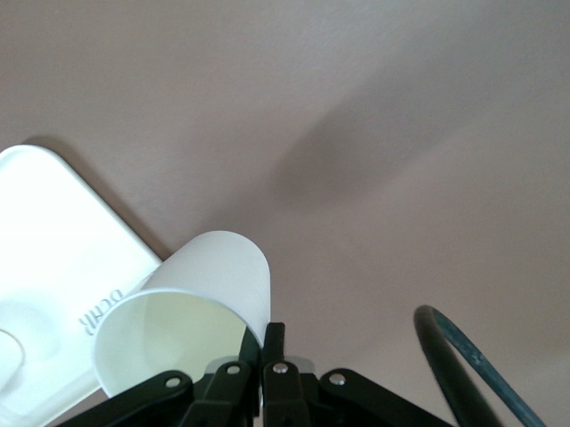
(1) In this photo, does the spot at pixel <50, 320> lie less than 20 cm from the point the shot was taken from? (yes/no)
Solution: No
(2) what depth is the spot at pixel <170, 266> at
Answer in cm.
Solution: 15.0 cm
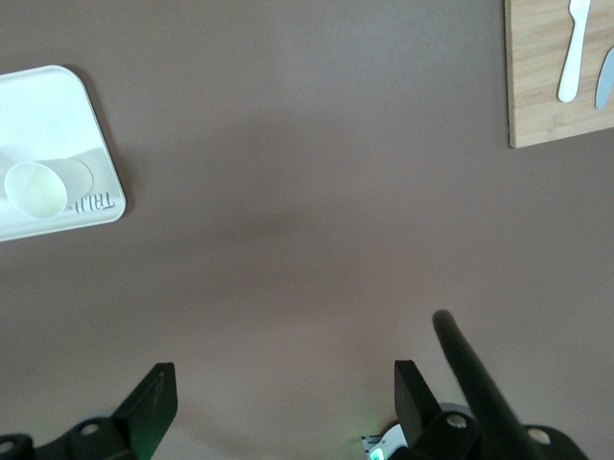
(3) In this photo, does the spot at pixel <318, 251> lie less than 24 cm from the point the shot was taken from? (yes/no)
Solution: No
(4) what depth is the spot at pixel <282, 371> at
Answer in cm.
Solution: 67.0 cm
